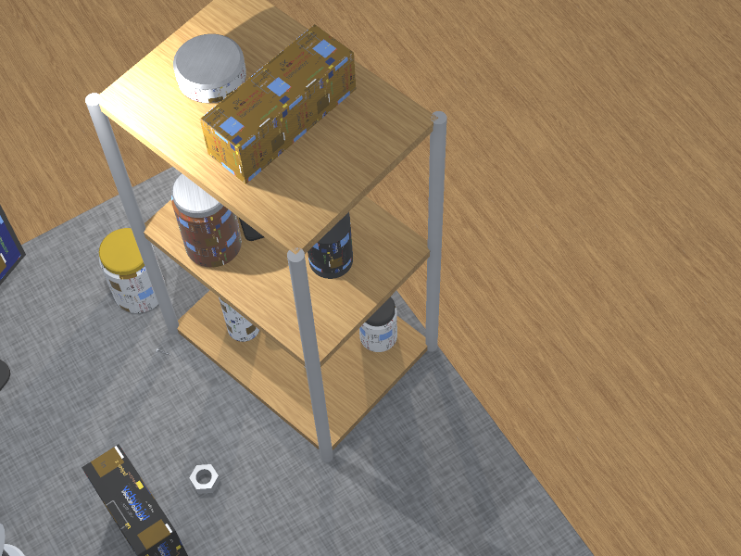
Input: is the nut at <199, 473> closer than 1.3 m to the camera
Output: nope
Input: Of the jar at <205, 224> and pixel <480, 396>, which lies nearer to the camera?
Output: jar at <205, 224>
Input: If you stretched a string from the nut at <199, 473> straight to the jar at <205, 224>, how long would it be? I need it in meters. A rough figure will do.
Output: 0.5
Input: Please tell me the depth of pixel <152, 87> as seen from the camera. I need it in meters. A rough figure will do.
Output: 1.6
